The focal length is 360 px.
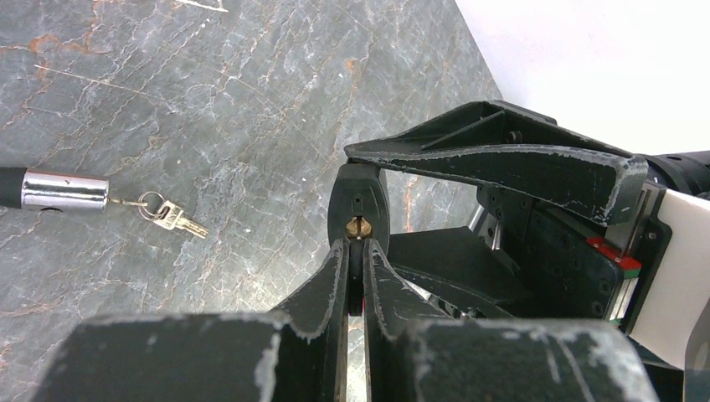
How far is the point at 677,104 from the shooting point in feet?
1.71

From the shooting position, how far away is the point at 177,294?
26.4cm

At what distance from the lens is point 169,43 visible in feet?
0.90

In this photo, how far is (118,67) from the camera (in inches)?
9.88

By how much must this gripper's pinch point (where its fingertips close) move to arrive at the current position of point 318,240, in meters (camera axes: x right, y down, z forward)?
(-0.038, 0.018, 0.197)

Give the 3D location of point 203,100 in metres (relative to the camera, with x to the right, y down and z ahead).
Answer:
(-0.125, -0.081, 0.287)

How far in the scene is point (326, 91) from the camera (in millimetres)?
367

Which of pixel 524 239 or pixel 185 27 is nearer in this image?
pixel 524 239

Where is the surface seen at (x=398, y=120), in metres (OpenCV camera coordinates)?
(0.045, -0.098, 0.433)

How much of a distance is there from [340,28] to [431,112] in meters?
0.16

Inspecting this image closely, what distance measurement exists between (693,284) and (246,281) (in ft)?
0.90

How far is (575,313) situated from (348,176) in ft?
0.37

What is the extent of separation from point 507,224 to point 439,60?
1.229 feet

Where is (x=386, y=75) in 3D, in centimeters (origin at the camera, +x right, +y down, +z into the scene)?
(3.0, -14.9, 42.6)

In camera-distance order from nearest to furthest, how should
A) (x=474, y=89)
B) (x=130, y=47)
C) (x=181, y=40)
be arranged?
(x=130, y=47), (x=181, y=40), (x=474, y=89)

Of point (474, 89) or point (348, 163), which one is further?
point (474, 89)

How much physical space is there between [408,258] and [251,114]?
0.650ft

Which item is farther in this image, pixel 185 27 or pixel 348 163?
pixel 185 27

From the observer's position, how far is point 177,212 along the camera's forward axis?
0.27m

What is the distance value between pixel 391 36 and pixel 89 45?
1.019 ft

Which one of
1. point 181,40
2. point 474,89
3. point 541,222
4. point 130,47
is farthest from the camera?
point 474,89

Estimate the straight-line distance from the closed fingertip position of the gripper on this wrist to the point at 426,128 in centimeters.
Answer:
7.9

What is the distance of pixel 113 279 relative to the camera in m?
0.24

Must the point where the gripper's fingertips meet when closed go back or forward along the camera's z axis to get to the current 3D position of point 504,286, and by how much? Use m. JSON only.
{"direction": "forward", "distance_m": 0.028}

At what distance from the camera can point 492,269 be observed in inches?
7.46

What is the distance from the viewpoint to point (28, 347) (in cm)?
21.1

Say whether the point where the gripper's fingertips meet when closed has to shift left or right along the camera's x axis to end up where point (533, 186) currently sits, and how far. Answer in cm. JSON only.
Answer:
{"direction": "right", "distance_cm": 6.7}
